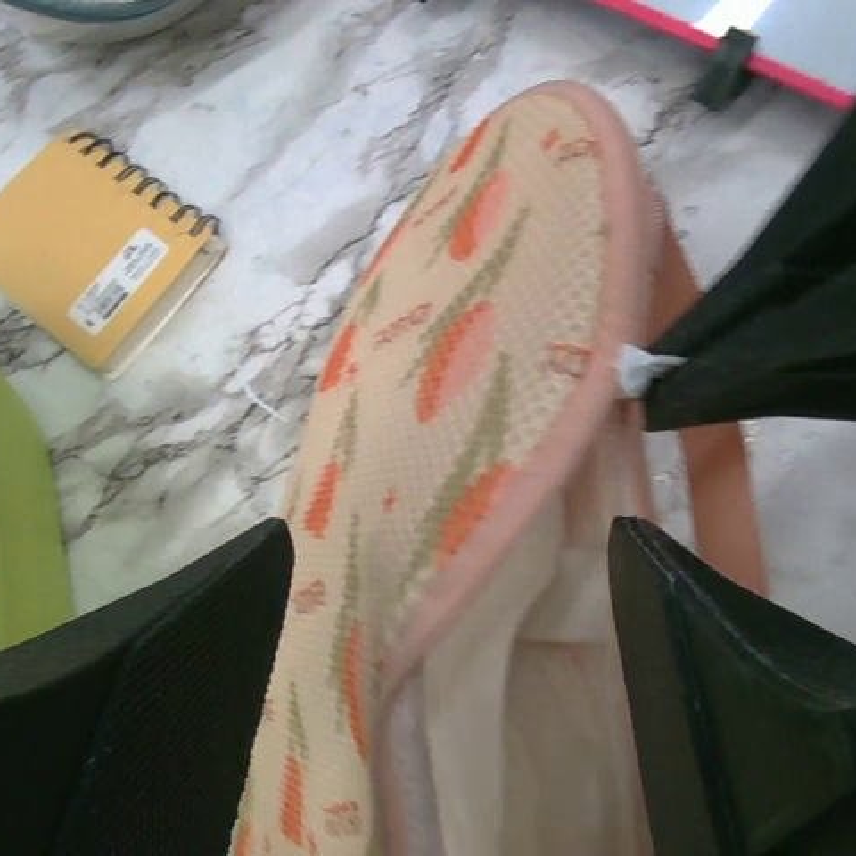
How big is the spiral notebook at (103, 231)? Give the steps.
True size: about 8.2 cm
Opposite edges: (33, 317), (150, 174)
Apparent size = sqrt((150 - 33)^2 + (317 - 174)^2) = 185 px
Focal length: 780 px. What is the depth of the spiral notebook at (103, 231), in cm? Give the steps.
Depth = focal length * true size / apparent size = 780 * 8.2 / 185 = 34.6 cm
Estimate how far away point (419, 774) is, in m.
0.136
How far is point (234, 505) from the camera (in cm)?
31.2
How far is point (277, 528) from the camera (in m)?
0.137
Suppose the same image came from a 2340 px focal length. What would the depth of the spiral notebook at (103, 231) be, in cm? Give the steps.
Depth = focal length * true size / apparent size = 2340 * 8.2 / 185 = 103.7 cm
